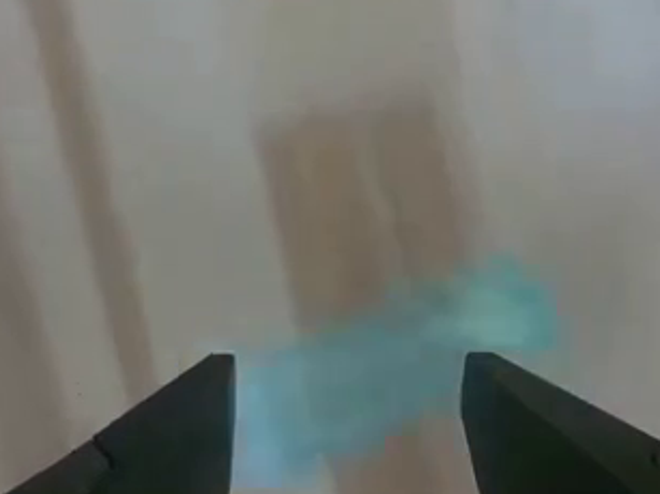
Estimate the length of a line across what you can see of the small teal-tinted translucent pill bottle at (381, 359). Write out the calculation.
Physical size ≈ 2.7 cm
Opposite edges: (363, 314), (406, 422)
Size in pixels = √((406 − 363)² + (422 − 314)²) = 116 px
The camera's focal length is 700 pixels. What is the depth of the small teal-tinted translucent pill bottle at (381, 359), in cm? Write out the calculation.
Depth = focal length × physical size ÷ size in pixels = 700 × 2.7 ÷ 116 = 16.3 cm
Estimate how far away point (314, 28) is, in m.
0.14
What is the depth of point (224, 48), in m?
0.15
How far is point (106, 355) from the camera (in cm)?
16.4
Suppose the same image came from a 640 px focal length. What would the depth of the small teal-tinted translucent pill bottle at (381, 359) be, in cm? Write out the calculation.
Depth = focal length × physical size ÷ size in pixels = 640 × 2.7 ÷ 116 = 14.9 cm
